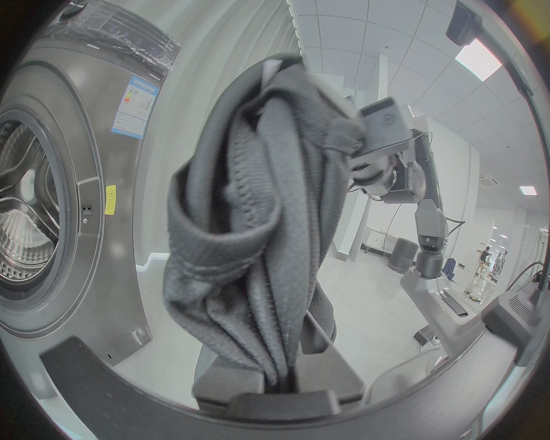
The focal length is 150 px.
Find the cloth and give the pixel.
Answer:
(258,229)

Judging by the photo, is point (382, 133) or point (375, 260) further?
point (375, 260)

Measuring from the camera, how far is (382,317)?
0.724 m

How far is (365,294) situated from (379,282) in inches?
17.53

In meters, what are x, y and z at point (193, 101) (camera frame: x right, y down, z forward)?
(-0.464, -0.677, 0.645)

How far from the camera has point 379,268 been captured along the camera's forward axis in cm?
164.4

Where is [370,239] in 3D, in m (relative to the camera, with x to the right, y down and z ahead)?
(1.600, 0.322, 2.211)

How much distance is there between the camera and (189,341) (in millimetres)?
389

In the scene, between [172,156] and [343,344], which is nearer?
[343,344]

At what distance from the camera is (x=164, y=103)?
18.74 inches

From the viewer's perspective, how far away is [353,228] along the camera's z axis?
62.30 inches

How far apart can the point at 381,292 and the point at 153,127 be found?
1.926m

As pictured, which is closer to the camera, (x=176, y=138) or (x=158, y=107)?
(x=158, y=107)

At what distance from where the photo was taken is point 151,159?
54.7cm

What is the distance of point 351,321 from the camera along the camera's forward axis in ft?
2.228

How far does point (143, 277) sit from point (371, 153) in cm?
97.0

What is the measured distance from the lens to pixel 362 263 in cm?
170.8

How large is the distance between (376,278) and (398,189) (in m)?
1.598
